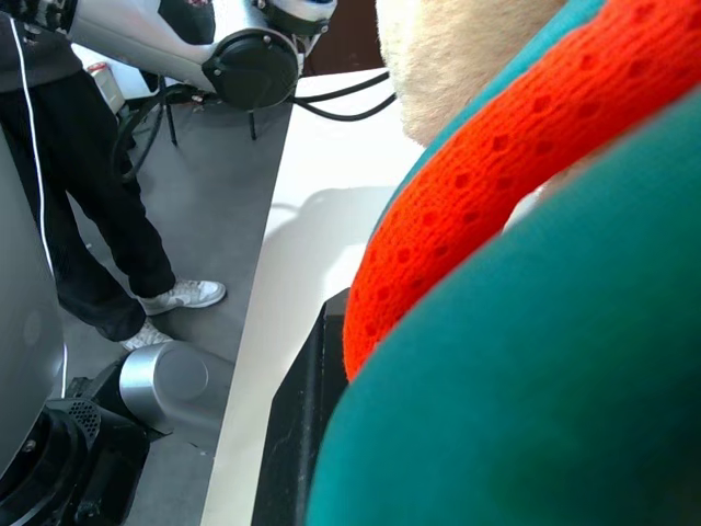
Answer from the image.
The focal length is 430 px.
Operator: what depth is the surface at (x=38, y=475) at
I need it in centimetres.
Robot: The surface at (x=38, y=475) has a depth from the camera of 25.1 cm.
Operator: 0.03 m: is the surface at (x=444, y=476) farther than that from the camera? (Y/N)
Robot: Y.
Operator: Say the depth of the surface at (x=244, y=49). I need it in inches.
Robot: The distance between the lens and the surface at (x=244, y=49) is 11.4 in.
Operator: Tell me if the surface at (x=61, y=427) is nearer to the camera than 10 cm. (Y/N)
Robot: N.
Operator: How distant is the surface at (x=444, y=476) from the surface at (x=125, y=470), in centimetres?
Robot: The real-world distance between the surface at (x=125, y=470) and the surface at (x=444, y=476) is approximately 34.3 cm.
